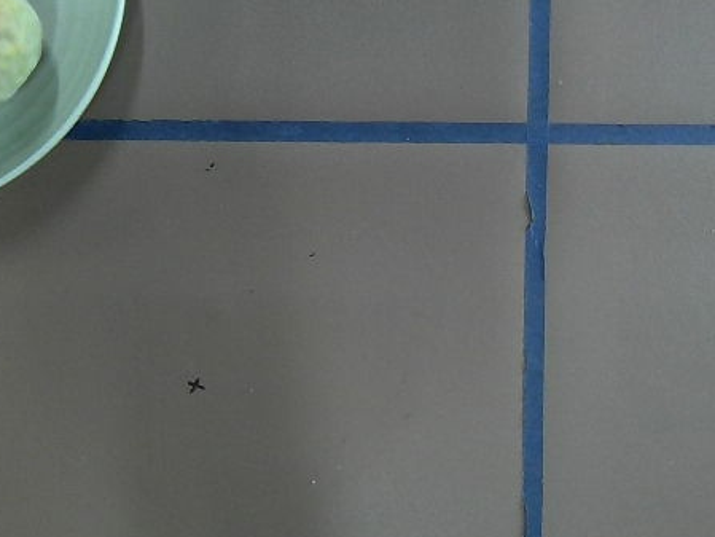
Seen from the camera, the surface at (80, 158) lies at a depth of 14 inches.
The surface at (532, 526) lies at roughly 14 inches from the camera.
As far as I can tell, the surface at (613, 408) is 14 inches from the camera.
